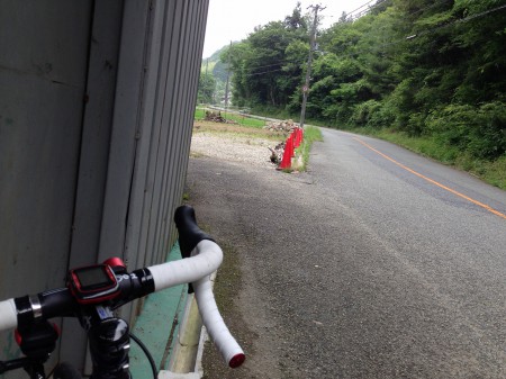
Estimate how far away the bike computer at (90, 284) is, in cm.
89.7
